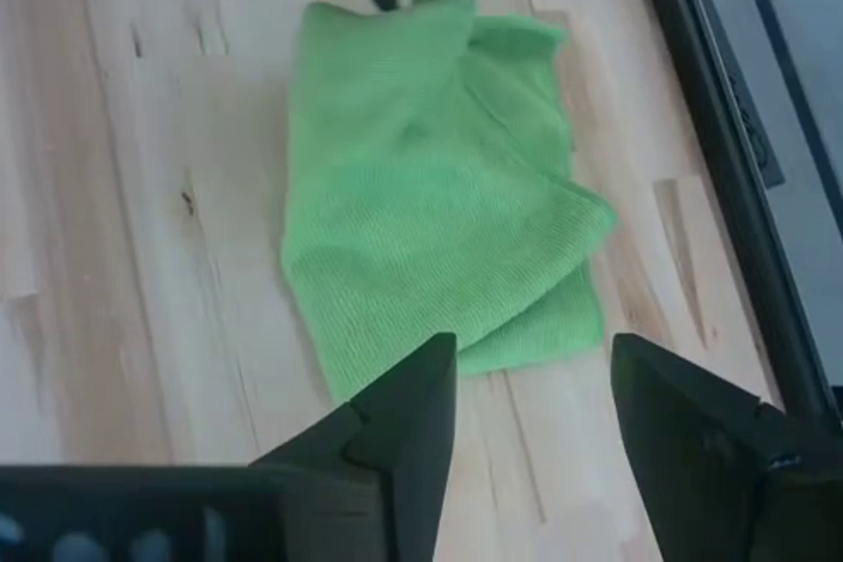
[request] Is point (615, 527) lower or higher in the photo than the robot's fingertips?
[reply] Lower.
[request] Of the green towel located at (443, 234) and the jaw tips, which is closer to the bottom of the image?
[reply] The jaw tips.
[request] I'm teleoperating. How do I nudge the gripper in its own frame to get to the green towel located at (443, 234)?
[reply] Left 3.0 cm; down 2.6 cm; forward 15.4 cm.
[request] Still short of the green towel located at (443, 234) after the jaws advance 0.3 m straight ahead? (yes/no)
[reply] No.
